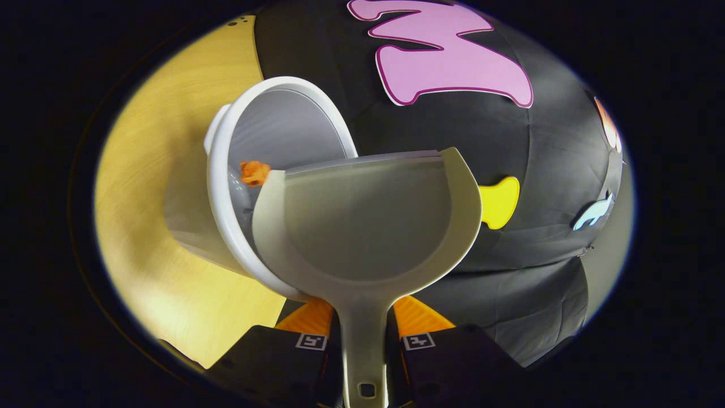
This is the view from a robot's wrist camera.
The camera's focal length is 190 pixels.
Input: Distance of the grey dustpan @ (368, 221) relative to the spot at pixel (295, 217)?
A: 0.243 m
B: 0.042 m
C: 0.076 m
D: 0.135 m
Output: C
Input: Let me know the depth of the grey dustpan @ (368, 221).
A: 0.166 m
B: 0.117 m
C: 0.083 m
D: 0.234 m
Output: A
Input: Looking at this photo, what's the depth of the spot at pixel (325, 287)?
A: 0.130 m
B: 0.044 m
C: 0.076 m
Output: A
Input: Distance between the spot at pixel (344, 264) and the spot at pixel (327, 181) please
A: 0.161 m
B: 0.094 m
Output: B
